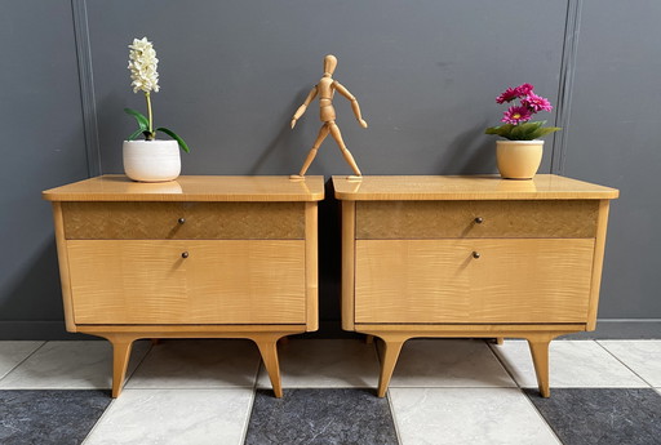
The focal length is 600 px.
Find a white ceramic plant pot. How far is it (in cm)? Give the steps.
Location: (151, 160)
Endpoints: (124, 159), (180, 161)
Span in the image = √((180 - 124)² + (161 - 159)²) = 56 px
Physical span ≈ 12.5 cm
Distance = focal length × physical span / span in the image = 600 × 12.5 / 56 = 133.9 cm
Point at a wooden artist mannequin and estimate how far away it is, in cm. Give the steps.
Location: (328, 116)
Endpoints: (304, 178), (329, 54)
Span in the image = √((329 - 304)² + (178 - 54)²) = 126 px
Physical span ≈ 28.7 cm
Distance = focal length × physical span / span in the image = 600 × 28.7 / 126 = 136.7 cm
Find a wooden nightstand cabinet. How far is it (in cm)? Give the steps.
Location: (470, 259)
Endpoints: (344, 262), (602, 257)
Span in the image = √((602 - 344)² + (262 - 257)²) = 258 px
Physical span ≈ 53.7 cm
Distance = focal length × physical span / span in the image = 600 × 53.7 / 258 = 124.9 cm
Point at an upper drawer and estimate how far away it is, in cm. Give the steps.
Location: (475, 218)
Endpoints: (356, 221), (594, 218)
Span in the image = √((594 - 356)² + (221 - 218)²) = 238 px
Physical span ≈ 48.7 cm
Distance = focal length × physical span / span in the image = 600 × 48.7 / 238 = 122.8 cm
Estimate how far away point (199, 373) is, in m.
1.432
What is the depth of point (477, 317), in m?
1.275
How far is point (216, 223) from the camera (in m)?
1.229
